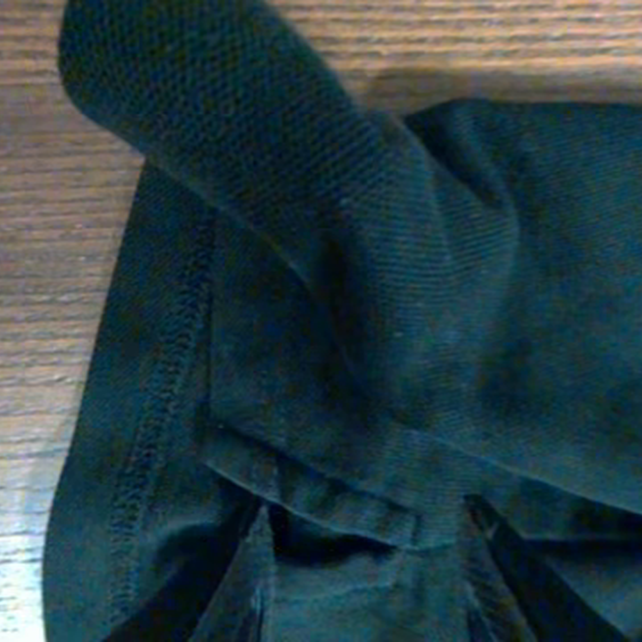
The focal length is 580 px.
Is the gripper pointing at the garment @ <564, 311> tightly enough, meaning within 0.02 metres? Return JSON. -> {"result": false}
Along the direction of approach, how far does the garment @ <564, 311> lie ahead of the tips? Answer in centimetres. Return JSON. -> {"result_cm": 4.2}
